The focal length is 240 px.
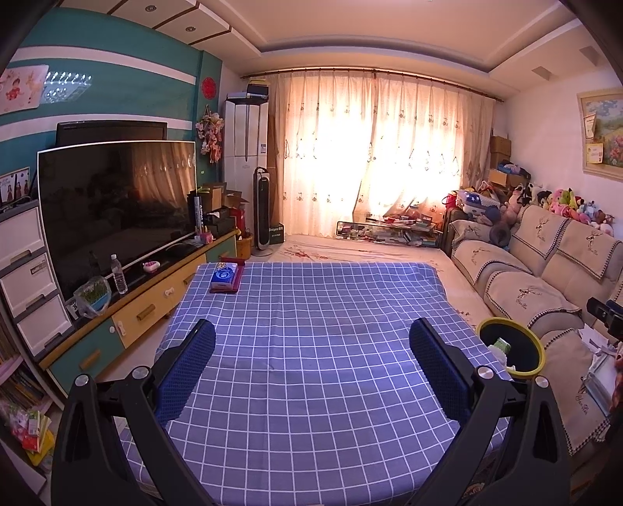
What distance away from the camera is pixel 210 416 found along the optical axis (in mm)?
244

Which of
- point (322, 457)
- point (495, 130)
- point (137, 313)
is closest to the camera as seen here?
point (322, 457)

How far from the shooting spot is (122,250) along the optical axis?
50.05 inches

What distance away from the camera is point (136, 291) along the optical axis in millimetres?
1138

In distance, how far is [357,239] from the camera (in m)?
2.753

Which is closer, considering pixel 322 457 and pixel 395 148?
pixel 322 457

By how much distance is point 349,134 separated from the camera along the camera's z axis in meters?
2.636

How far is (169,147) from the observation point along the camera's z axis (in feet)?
5.051

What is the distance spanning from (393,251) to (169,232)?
2.142 metres

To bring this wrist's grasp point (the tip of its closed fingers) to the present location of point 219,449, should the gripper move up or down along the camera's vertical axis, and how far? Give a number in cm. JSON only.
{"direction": "down", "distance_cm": 19.4}

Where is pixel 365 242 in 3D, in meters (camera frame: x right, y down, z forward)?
(0.635, -0.159, 2.649)

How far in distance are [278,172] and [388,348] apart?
2.905 metres

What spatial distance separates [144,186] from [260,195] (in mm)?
1297

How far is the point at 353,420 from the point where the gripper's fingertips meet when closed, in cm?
22.4

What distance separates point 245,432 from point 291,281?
1.315 feet

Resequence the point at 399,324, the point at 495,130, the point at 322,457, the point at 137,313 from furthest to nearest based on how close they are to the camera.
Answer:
1. the point at 495,130
2. the point at 137,313
3. the point at 399,324
4. the point at 322,457

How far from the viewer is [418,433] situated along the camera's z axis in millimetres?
224

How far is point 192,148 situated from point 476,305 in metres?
2.639

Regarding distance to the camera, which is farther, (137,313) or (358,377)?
(137,313)

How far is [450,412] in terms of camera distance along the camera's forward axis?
0.200ft

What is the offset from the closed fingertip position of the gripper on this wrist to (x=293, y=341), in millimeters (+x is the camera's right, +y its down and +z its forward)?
(-27, 114, 272)

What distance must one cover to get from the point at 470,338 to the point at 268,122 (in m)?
3.034

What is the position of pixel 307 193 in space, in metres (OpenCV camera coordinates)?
(-0.019, -0.803, 2.981)

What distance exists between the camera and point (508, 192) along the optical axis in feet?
6.325

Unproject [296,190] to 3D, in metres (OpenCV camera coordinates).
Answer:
(-0.169, -0.843, 2.993)

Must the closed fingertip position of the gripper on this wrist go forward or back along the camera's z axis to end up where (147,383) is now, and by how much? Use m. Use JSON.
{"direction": "back", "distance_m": 0.072}

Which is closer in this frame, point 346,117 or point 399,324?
point 399,324
